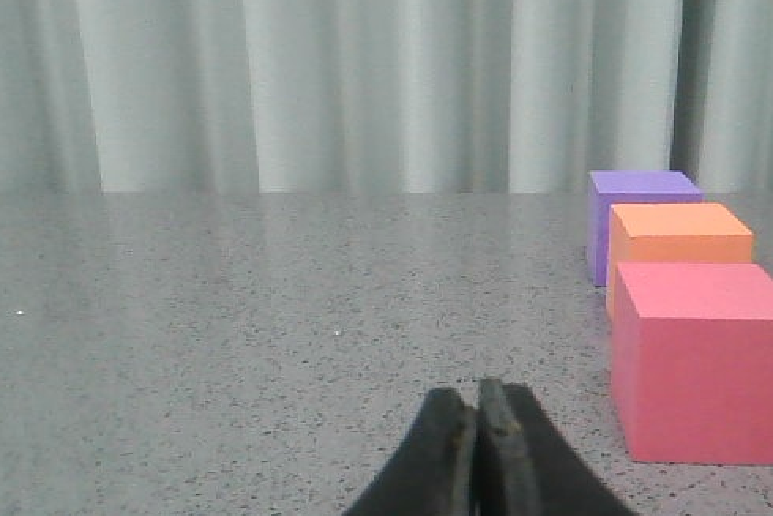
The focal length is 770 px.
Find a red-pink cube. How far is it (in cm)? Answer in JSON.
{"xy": [710, 335], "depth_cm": 27.5}
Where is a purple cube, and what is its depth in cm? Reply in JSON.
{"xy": [611, 186], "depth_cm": 46.7}
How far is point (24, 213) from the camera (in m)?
0.647
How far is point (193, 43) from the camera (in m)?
0.695
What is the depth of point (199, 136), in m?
0.724
